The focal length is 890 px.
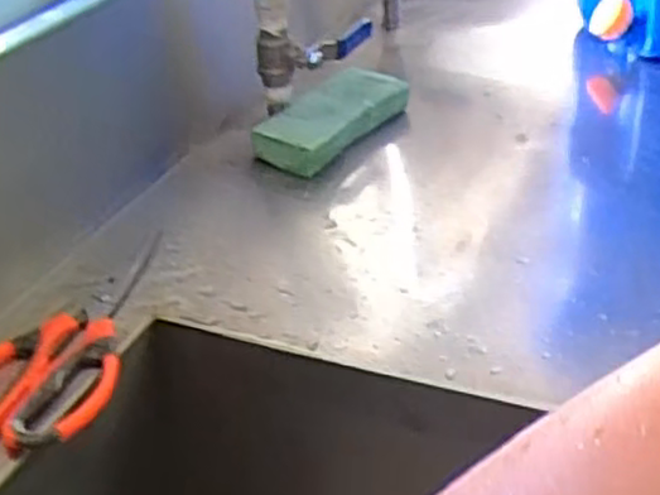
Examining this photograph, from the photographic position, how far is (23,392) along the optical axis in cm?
46.6

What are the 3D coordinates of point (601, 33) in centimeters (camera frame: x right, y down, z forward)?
(25.3, -19.9, 83.1)

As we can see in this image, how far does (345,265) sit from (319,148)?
5.23 inches

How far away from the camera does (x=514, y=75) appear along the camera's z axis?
0.986 metres

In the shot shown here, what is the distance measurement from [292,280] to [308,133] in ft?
0.545

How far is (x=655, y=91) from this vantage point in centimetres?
78.2

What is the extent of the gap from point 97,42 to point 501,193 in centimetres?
32.1

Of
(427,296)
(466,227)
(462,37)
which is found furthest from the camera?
(462,37)

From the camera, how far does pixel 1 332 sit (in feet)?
1.742

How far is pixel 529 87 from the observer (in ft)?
3.223

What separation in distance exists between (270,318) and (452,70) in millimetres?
525

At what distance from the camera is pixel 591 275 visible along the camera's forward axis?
55.9 centimetres

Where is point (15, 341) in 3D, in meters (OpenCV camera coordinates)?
(-0.180, 0.054, 0.510)

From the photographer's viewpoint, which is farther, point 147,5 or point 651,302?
point 147,5

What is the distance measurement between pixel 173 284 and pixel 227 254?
0.046 meters

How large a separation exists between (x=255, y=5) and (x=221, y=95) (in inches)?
3.13

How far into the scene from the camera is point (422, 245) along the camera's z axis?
23.30 inches

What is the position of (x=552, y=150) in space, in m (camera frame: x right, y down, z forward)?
(0.172, -0.075, 0.692)

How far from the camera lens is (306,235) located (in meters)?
0.608

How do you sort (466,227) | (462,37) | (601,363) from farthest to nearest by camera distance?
(462,37) → (466,227) → (601,363)

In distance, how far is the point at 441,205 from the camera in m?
0.630

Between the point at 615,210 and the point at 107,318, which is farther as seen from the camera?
the point at 615,210

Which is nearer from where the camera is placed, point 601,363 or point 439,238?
point 601,363
